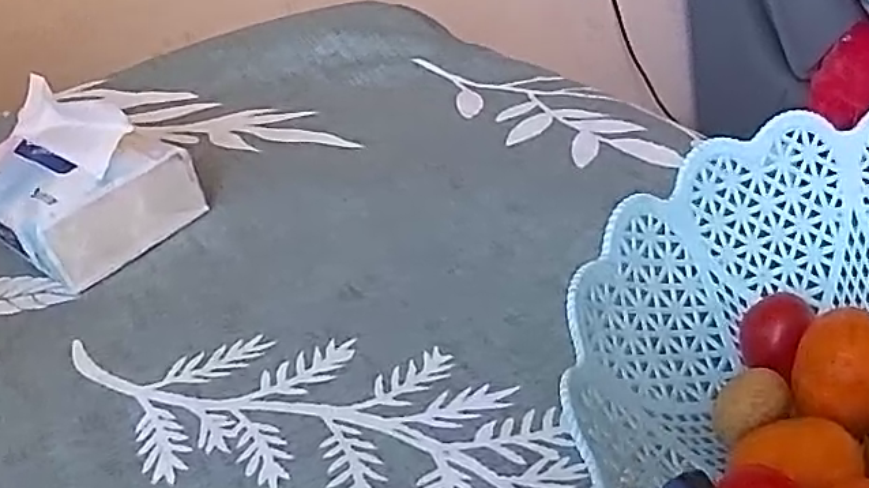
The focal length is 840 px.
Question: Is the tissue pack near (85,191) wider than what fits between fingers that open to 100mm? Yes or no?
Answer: no

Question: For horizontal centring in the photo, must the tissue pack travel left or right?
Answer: right

